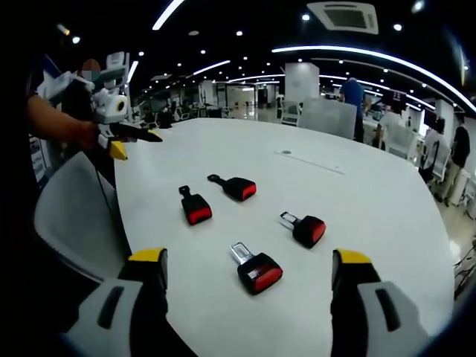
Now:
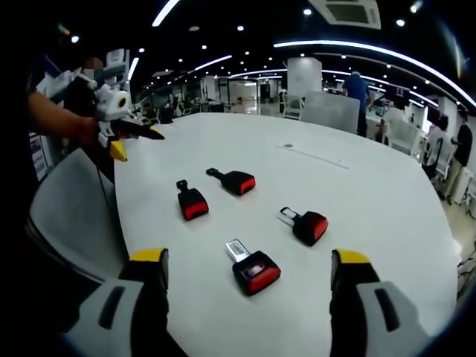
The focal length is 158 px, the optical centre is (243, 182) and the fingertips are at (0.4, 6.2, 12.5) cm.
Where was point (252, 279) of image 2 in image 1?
[256, 279]
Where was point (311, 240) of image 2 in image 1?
[310, 243]
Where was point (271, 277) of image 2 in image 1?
[274, 277]
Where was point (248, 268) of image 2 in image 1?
[252, 269]
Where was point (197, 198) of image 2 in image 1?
[201, 203]
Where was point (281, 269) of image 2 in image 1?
[283, 270]
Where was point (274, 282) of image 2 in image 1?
[276, 282]
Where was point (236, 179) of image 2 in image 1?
[237, 185]
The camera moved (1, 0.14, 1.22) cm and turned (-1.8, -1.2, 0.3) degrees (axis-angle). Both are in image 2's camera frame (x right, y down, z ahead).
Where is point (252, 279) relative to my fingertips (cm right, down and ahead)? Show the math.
Match in image 1: (256, 279)
Lens distortion: too large to triangulate
Depth ≈ 15.7 cm
Right of the camera ≈ 1.0 cm
Down from the camera ≈ 11.2 cm
Offset = (right, down, depth) − fingertips = (1.0, 11.2, 15.7) − (0.4, 6.2, 12.5) = (0.6, 5.0, 3.2) cm
Between the fingers? no
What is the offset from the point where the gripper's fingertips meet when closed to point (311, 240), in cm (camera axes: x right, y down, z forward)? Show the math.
Match in image 1: (310, 243)
Lens distortion: too large to triangulate
Depth ≈ 21.0 cm
Right of the camera ≈ 10.2 cm
Down from the camera ≈ 8.7 cm
Offset = (right, down, depth) − fingertips = (10.2, 8.7, 21.0) − (0.4, 6.2, 12.5) = (9.8, 2.5, 8.5) cm
Between the fingers? no
